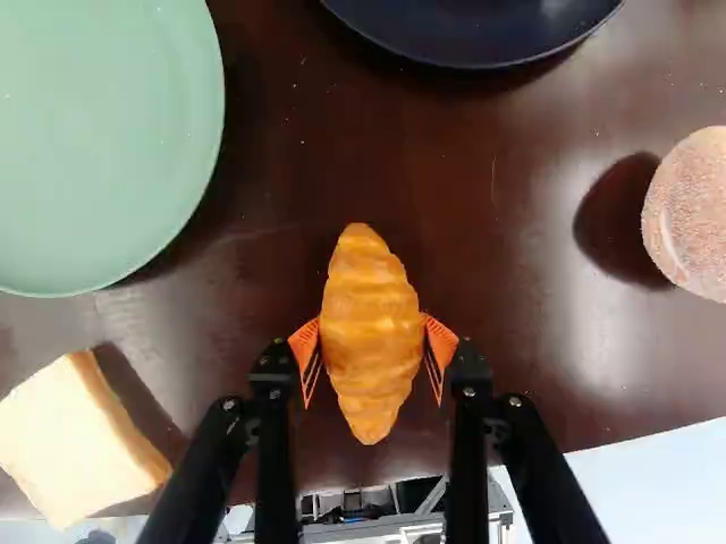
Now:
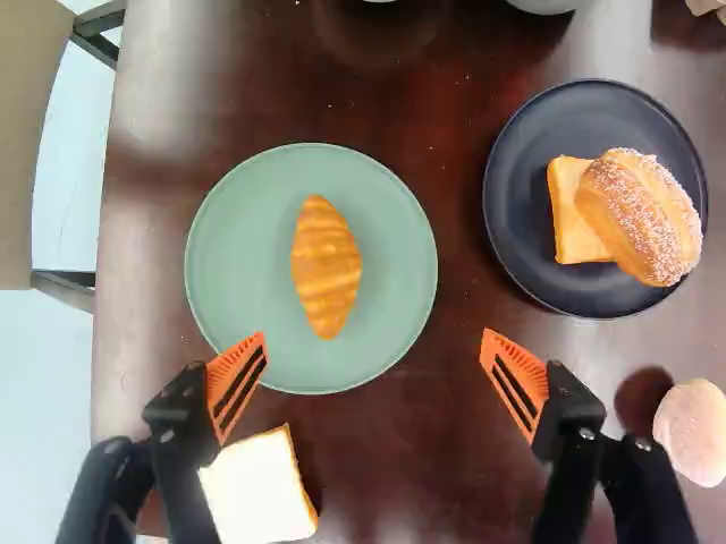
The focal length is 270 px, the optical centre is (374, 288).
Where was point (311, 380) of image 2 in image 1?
[85, 275]
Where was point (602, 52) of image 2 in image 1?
out of view
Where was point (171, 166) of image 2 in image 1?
out of view
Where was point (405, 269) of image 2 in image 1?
[172, 59]
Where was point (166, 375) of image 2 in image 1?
out of view
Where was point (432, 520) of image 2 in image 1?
[331, 443]
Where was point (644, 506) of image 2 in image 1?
on the gripper
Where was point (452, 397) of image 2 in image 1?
[312, 258]
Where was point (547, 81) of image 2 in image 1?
out of view
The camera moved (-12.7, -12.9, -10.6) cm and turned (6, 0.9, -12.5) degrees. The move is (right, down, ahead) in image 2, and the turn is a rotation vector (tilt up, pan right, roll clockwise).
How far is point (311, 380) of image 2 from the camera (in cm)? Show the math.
Same point in image 1: (85, 275)
Lens distortion: too large to triangulate
Depth by eye ≈ 28.1 cm
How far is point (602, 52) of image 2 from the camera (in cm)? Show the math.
Same point in image 1: out of view, so can't triangulate
Depth by eye ≈ 28.6 cm
